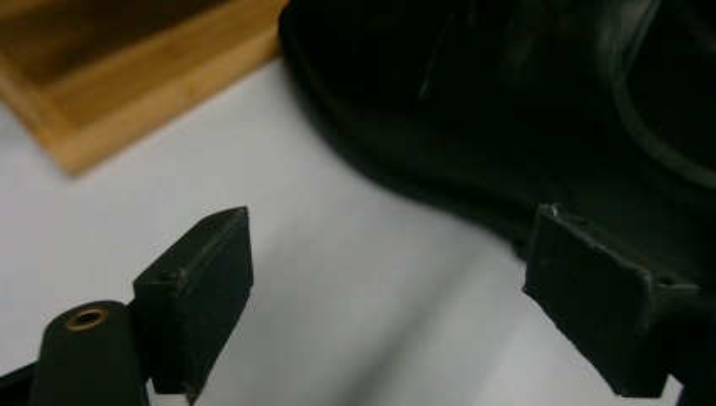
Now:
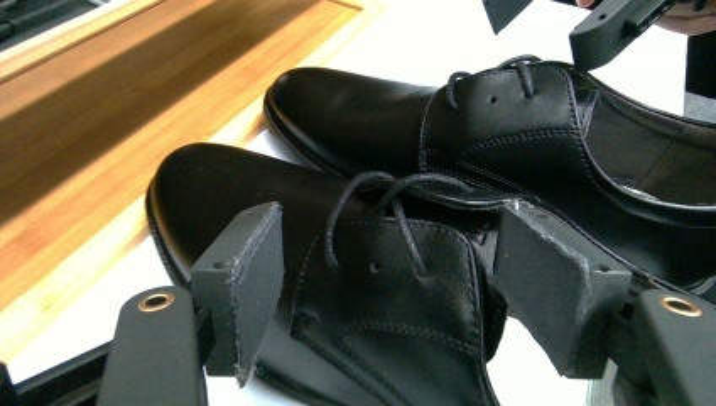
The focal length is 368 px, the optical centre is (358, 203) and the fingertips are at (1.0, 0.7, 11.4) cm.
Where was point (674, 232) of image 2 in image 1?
out of view
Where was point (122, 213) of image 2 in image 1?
[252, 38]
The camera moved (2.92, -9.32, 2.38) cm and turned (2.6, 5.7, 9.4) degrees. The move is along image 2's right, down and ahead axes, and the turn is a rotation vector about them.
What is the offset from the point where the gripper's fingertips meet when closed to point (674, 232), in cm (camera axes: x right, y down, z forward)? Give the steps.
In image 1: out of view, so can't triangulate
Estimated depth ≈ 16.0 cm
Right of the camera ≈ 13.9 cm
Down from the camera ≈ 1.3 cm
From the fingertips = (right, down, depth) - fingertips = (13.9, 1.3, 16.0) - (1.0, 0.7, 11.4) = (12.9, 0.6, 4.6) cm
If I closed now, would that point be between the fingertips? no
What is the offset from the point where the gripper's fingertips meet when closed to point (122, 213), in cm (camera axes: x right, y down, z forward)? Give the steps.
In image 1: (252, 38)
Lens distortion: small
Without the rotation = (252, 38) rotated by (-2.6, -5.7, -9.4) degrees = (188, 75)
Disparity in y = 75 - 213 = -138 px
Pixels from centre = 75 - 203 = -128 px
Depth = (focal length · move down - pixels from centre · move ahead) / disparity = (368 · (-9.32) - (-128) · 2.38) / (-138) = (-3429.76 - (-304.64)) / (-138) = -3125.12 / (-138) = 22.6 cm
Right of the camera = (x - centre x) · depth / focal length = (122 - 358) · 22.6 / 368 = -14.5 cm
Down from the camera = (y - centre y) · depth / focal length = (213 - 203) · 22.6 / 368 = 0.6 cm
From the fingertips = (right, down, depth) - fingertips = (-14.5, 0.6, 22.6) - (1.0, 0.7, 11.4) = (-15.5, -0.1, 11.2) cm
If I closed now, would that point be between the fingertips? no
